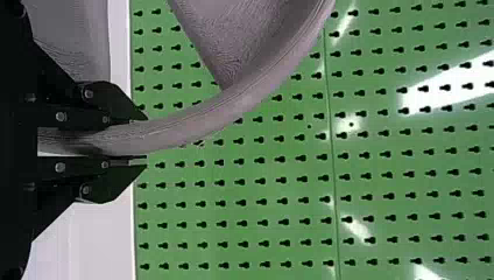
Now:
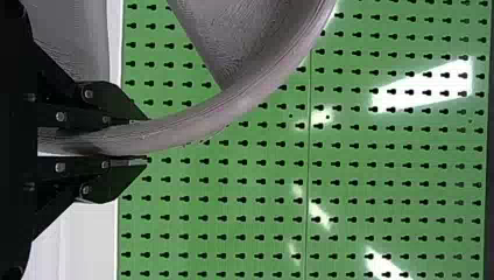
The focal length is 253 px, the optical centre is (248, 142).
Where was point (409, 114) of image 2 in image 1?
[448, 113]
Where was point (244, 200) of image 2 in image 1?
[265, 222]
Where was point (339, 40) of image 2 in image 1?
[356, 39]
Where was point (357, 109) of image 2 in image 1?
[384, 112]
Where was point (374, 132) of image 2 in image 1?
[408, 137]
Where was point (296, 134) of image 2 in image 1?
[317, 146]
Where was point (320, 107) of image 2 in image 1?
[342, 115]
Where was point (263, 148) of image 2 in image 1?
[282, 164]
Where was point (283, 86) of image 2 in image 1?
[298, 96]
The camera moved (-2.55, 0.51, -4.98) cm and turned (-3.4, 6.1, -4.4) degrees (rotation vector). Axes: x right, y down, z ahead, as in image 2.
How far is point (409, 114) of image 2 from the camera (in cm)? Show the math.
Same point in image 1: (448, 113)
Lens distortion: small
With the camera's turn undone = (448, 113) rotated by (3.4, -6.1, 4.4) degrees = (411, 114)
Shift in x = 411 - 409 = 2 px, too small to triangulate
Depth ≈ 67.6 cm
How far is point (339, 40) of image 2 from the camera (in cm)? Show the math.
Same point in image 1: (356, 39)
Lens distortion: small
With the camera's turn undone = (356, 39) rotated by (3.4, -6.1, 4.4) degrees = (336, 33)
Shift in y = 33 - 40 = -7 px, too small to triangulate
Depth ≈ 66.5 cm
